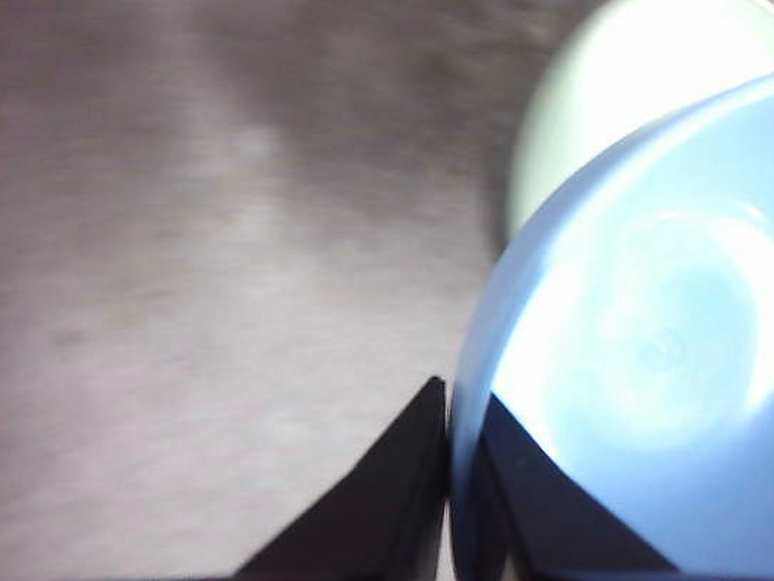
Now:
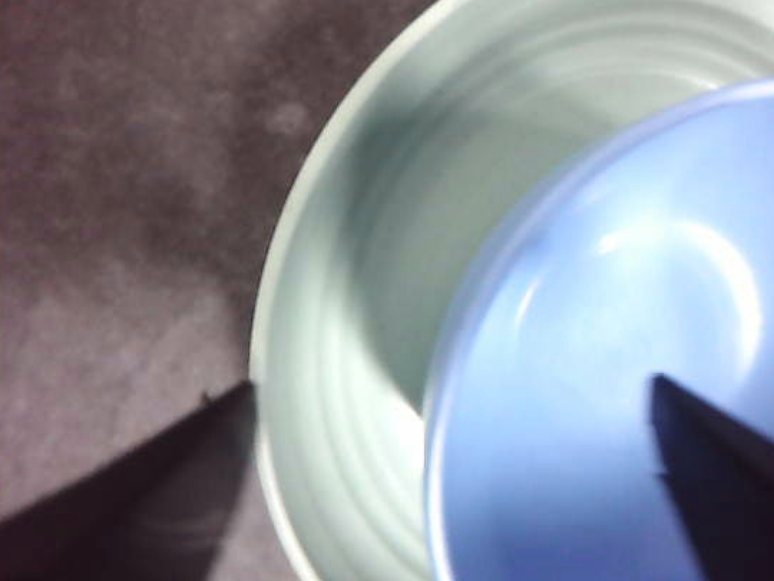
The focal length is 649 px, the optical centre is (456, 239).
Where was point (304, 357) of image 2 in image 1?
[536, 149]
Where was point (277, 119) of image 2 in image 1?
[535, 29]
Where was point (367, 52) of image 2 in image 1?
[582, 11]
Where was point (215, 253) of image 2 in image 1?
[490, 88]
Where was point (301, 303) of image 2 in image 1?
[546, 117]
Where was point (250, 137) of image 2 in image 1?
[521, 33]
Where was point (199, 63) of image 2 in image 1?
out of view
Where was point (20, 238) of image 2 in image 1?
[407, 44]
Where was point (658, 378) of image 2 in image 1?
on the gripper
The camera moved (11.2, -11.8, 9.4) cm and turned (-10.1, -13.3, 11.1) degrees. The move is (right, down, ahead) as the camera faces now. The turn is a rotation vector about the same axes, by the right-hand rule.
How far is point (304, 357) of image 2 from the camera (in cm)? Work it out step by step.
In image 1: (536, 149)
Lens distortion: small
Without the rotation = (536, 149) rotated by (10.1, 13.3, -11.1) degrees = (670, -11)
Parallax in y = -11 − 357 = -368 px
Pixels from centre = -11 − 239 = -250 px
Depth = (focal length × move down − pixels from centre × move ahead) ÷ parallax = (649 × (-11.8) − (-250) × 9.4) ÷ (-368) = (-7658.2 − (-2350)) ÷ (-368) = -5308.2 ÷ (-368) = 14.4 cm
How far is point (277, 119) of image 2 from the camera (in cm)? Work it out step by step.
In image 1: (535, 29)
Lens distortion: small
Without the rotation = (535, 29) rotated by (10.1, 13.3, -11.1) degrees = (647, -151)
Parallax in x = 647 − 277 = 370 px
Pixels from centre = 647 − 456 = 191 px
Depth = (focal length × move right − pixels from centre × move ahead) ÷ parallax = (649 × 11.2 − 191 × 9.4) ÷ 370 = (7268.8 − 1795.4) ÷ 370 = 5473.4 ÷ 370 = 14.8 cm
